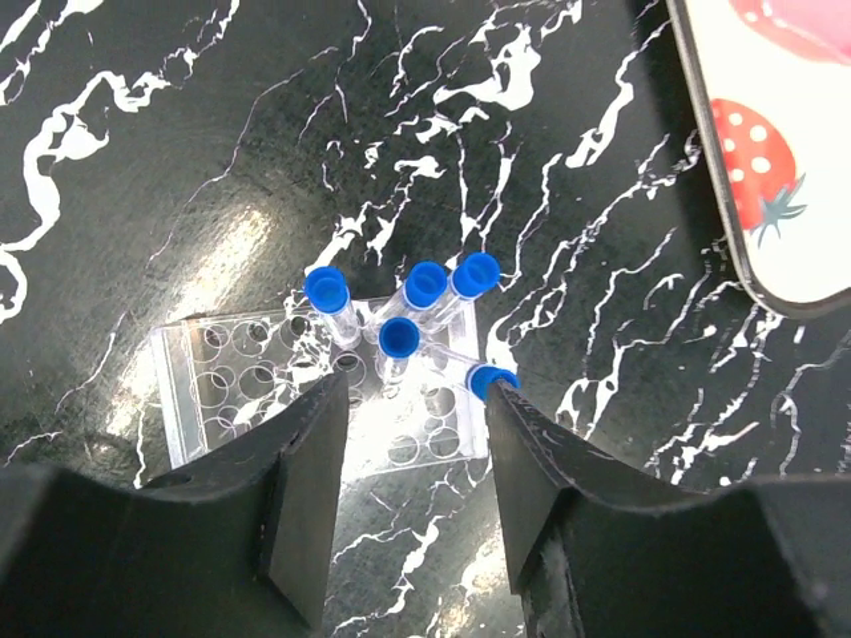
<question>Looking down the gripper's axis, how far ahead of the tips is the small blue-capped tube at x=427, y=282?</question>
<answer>Projected onto the approach axis, the distance from the fingertips to the small blue-capped tube at x=427, y=282 comes to 38 millimeters.</answer>
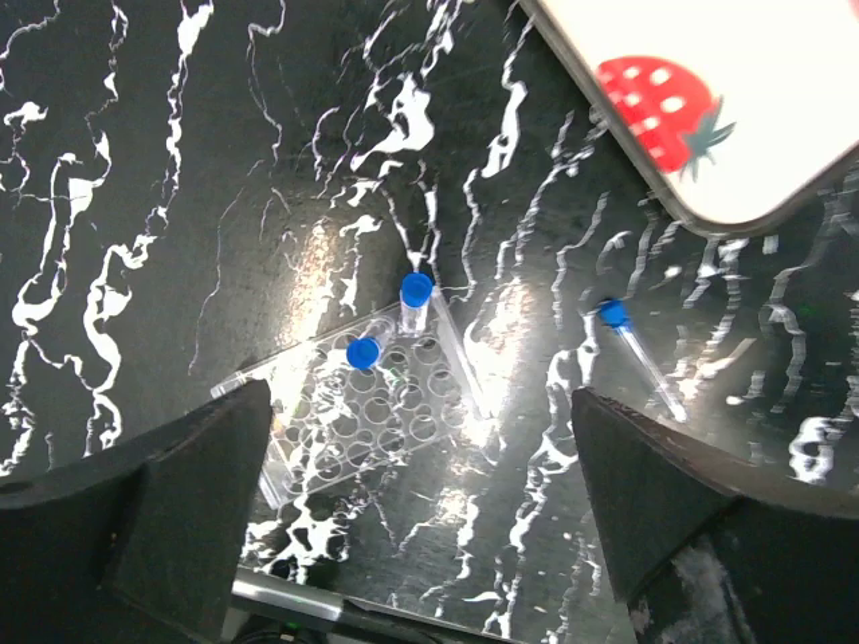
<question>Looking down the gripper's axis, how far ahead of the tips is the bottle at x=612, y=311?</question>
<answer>Projected onto the approach axis, the distance from the fingertips to the bottle at x=612, y=311 comes to 117 millimeters.</answer>
